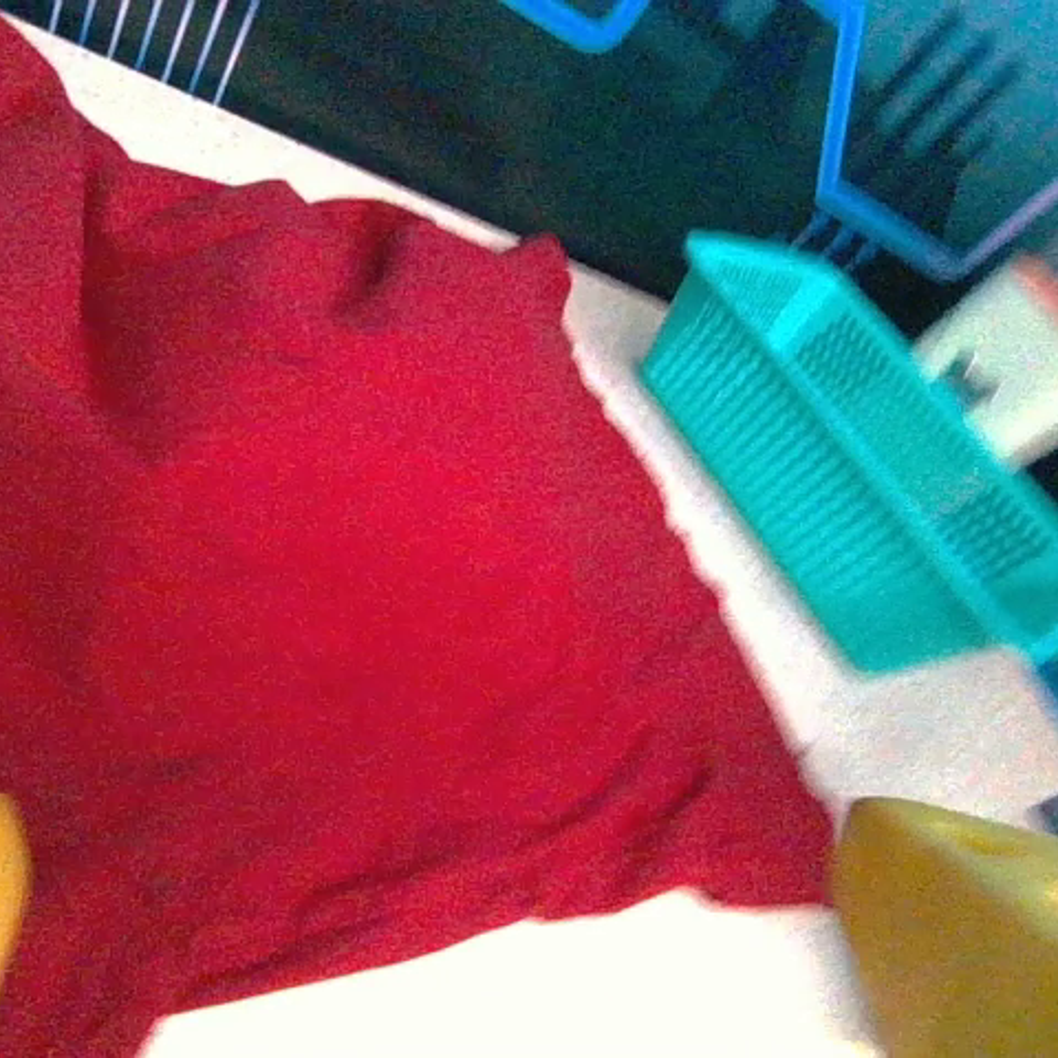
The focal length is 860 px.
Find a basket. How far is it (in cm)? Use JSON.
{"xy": [926, 552], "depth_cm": 50.9}
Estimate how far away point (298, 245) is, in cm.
46.0
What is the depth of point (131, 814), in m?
0.263
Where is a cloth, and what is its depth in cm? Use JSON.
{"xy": [197, 516], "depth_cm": 33.4}
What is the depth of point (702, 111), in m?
0.666
